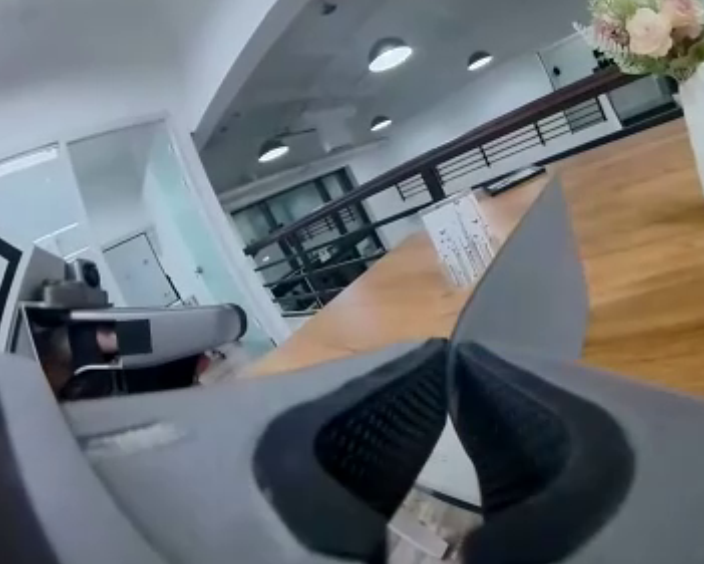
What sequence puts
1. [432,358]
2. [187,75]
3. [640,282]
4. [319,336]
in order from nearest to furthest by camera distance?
[432,358]
[640,282]
[319,336]
[187,75]

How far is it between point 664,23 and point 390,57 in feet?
10.443

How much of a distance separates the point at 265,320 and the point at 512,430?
299.5 cm

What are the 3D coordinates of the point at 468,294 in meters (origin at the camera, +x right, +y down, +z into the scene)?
(0.172, 0.024, 0.443)

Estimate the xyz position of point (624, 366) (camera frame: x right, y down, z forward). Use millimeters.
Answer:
(205, 83, 184)

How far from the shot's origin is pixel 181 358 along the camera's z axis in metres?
0.204

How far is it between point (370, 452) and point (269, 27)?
85.79 inches

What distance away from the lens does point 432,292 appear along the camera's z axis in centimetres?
52.2

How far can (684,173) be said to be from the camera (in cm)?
28.8

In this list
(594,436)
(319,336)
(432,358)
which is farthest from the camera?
(319,336)

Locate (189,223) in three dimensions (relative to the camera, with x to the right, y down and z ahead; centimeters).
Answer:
(-165.4, -50.3, 305.6)

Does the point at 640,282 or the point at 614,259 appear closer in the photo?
the point at 640,282

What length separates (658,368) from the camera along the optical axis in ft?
0.522

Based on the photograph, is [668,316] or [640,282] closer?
[668,316]

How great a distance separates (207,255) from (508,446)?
11.041ft

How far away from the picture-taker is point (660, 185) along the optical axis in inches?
12.50

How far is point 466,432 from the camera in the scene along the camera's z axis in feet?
0.361

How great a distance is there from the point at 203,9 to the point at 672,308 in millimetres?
3046

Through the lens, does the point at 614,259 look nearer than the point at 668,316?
No

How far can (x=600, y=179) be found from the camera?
487 mm

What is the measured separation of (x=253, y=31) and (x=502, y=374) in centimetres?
220.2

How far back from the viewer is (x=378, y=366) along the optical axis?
0.097 m

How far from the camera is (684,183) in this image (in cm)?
27.3
